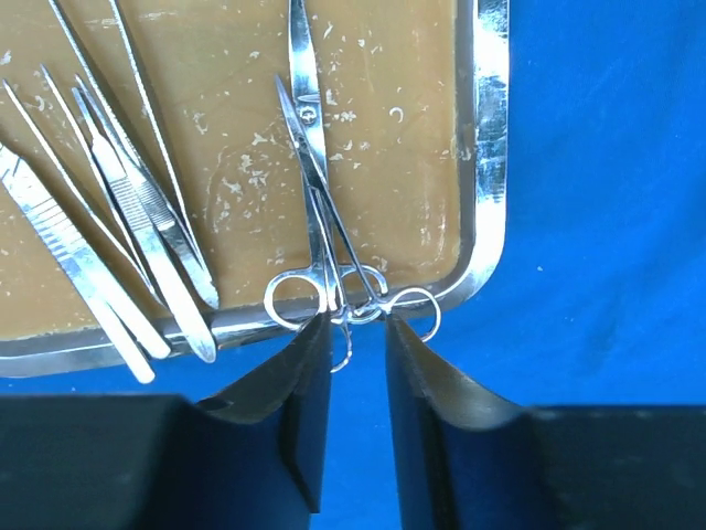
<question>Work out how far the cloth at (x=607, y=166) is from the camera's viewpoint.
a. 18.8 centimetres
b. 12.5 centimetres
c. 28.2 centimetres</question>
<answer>a</answer>
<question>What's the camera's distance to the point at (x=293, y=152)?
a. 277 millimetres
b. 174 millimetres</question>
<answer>b</answer>
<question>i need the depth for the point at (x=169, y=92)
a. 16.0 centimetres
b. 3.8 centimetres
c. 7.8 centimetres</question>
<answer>a</answer>
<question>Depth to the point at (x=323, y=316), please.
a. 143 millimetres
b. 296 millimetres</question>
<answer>a</answer>
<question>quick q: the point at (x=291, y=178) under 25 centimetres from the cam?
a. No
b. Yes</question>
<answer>b</answer>
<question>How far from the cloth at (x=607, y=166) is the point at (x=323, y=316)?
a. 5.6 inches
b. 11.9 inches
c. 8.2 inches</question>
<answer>a</answer>
